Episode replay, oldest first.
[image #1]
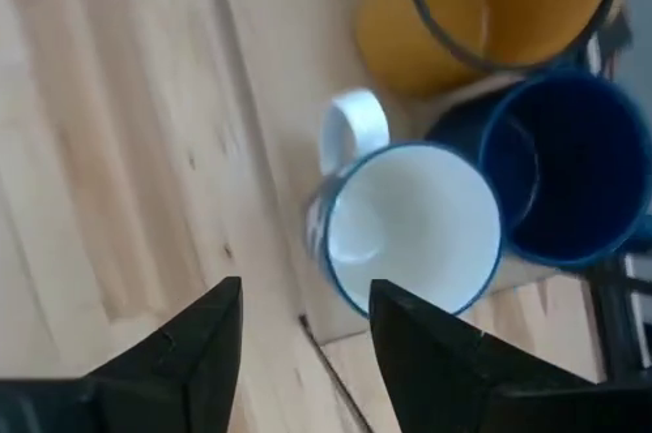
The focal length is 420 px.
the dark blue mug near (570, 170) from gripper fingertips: 24 cm
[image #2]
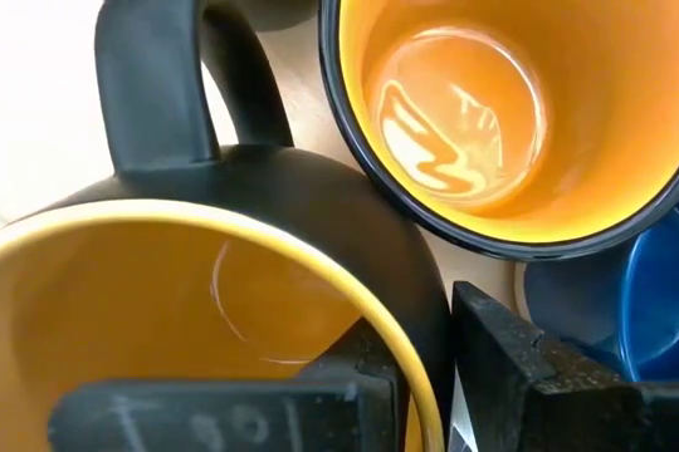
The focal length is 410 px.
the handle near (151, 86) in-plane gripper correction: 5 cm left, 5 cm up
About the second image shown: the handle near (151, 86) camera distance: 7 cm
